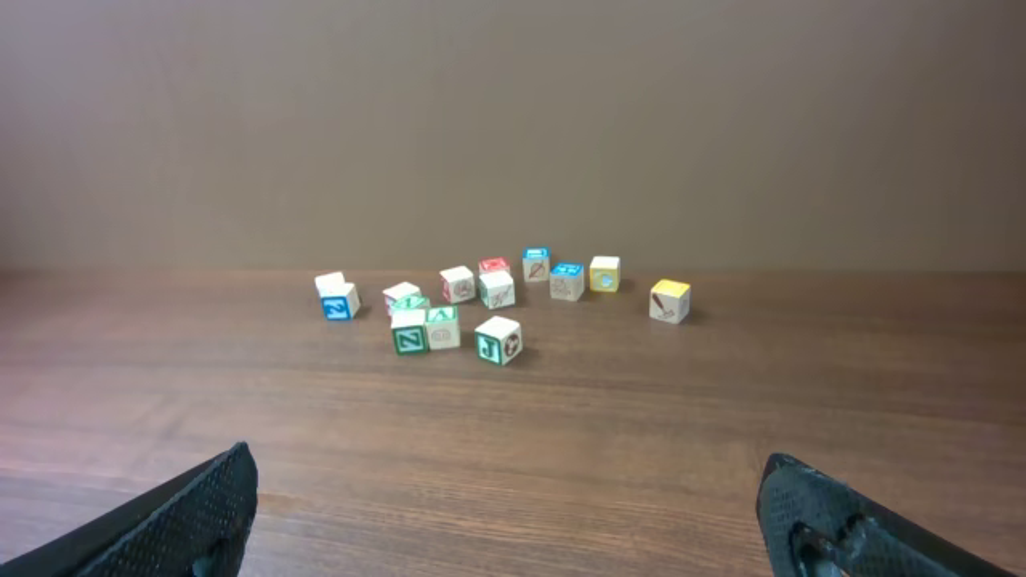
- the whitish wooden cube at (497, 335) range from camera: 45.5 cm.
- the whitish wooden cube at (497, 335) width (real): 4.2 cm.
